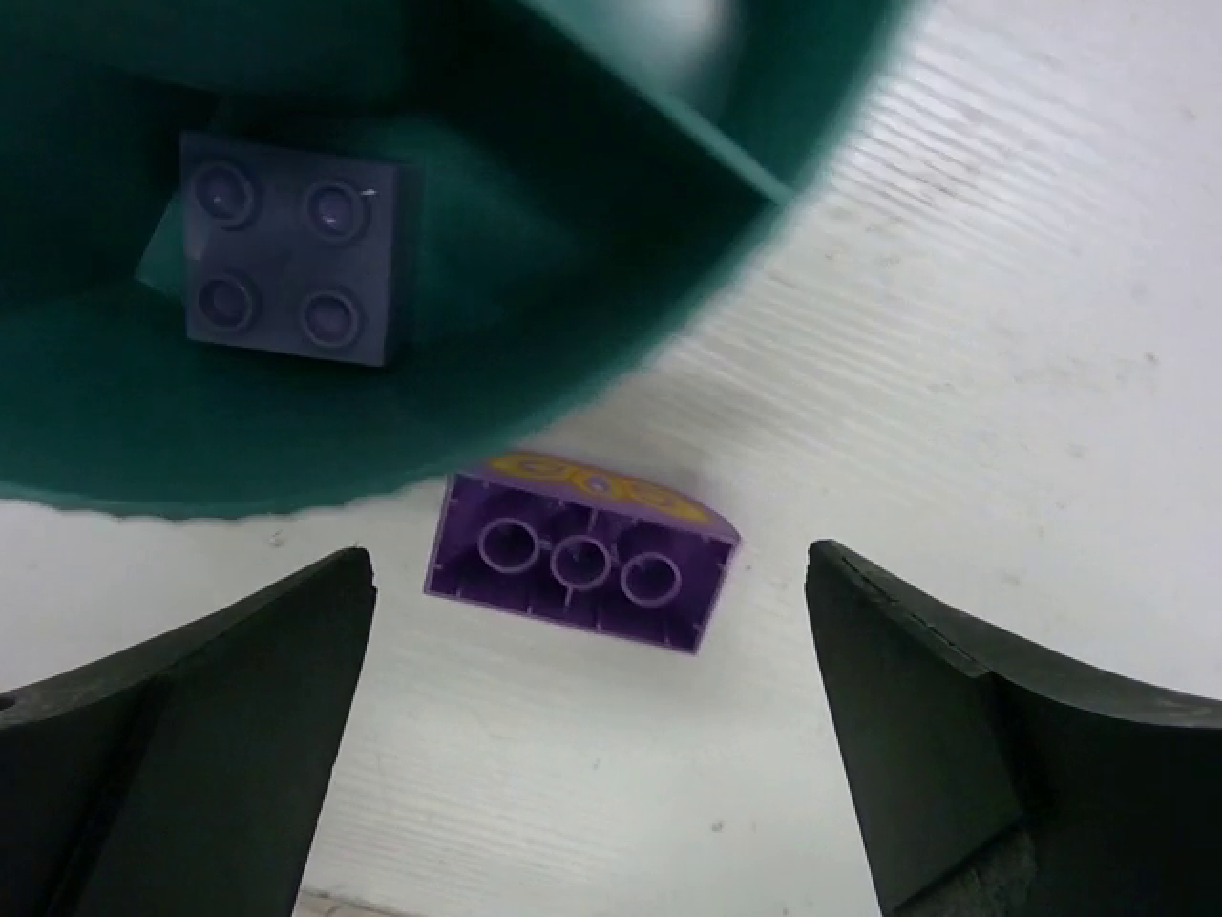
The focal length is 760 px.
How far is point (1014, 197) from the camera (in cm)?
16.1
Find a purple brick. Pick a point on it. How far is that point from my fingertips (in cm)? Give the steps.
Where the fingertips would meet: pixel (588, 561), depth ≈ 14.9 cm
Purple brick: pixel (298, 239), depth ≈ 11.4 cm
Forward = object depth − fingertip depth = 11.4 − 14.9 = -3.5 cm
Right of the fingertips ≈ -4.3 cm
Down from the fingertips ≈ -5.3 cm
Total distance = √(forward² + right² + down²) = √((-3.5)² + (-4.3)² + (-5.3)²) = 7.7 cm
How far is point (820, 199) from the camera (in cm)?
16.0
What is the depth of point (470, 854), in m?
0.223
